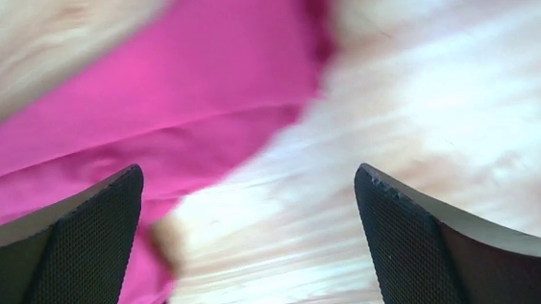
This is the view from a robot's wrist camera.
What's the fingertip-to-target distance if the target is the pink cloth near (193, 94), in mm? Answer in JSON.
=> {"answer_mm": 98}
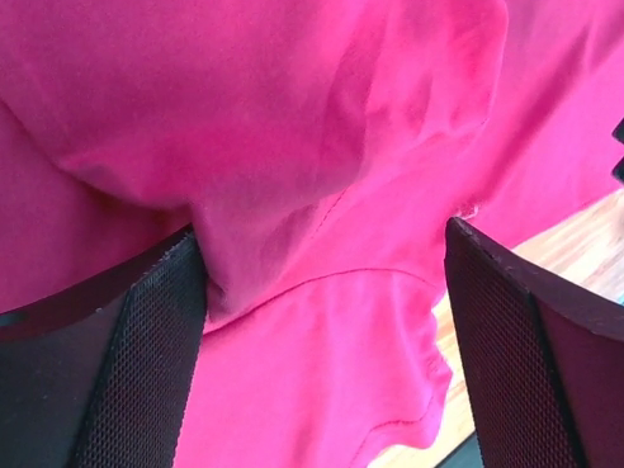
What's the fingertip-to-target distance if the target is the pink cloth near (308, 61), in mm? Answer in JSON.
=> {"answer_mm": 54}
